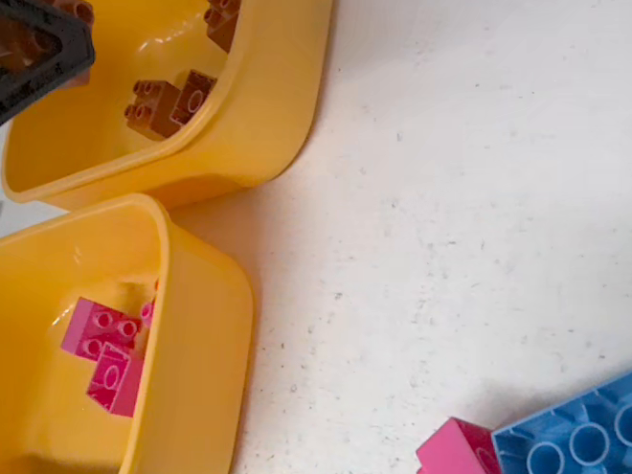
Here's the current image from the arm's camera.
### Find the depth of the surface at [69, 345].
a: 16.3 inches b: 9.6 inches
a

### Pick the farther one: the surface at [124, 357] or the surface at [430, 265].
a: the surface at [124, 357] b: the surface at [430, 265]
a

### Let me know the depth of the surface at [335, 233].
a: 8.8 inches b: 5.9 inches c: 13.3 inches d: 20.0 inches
c

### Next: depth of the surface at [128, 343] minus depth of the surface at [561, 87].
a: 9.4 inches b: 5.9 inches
b

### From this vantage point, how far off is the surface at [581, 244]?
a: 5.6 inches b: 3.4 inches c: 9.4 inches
c

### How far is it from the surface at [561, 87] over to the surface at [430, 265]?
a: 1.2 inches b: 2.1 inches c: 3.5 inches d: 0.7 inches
c

